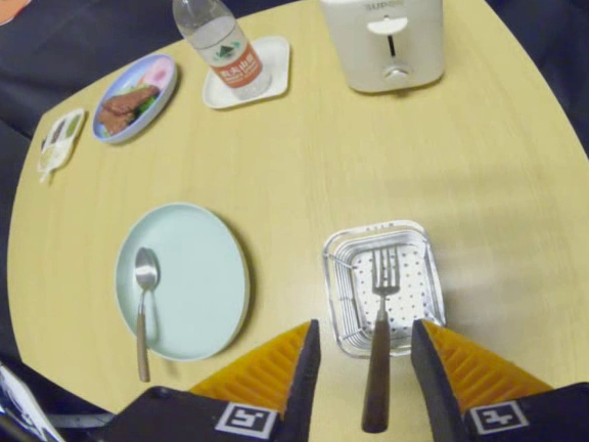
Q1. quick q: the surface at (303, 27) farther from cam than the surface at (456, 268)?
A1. yes

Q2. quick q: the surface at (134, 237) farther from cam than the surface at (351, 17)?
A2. yes

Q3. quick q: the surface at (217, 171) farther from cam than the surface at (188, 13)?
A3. yes

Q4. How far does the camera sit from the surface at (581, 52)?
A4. roughly 448 mm

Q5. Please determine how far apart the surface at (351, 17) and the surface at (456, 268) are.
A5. roughly 284 mm

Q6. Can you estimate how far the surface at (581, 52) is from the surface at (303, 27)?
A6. roughly 667 mm

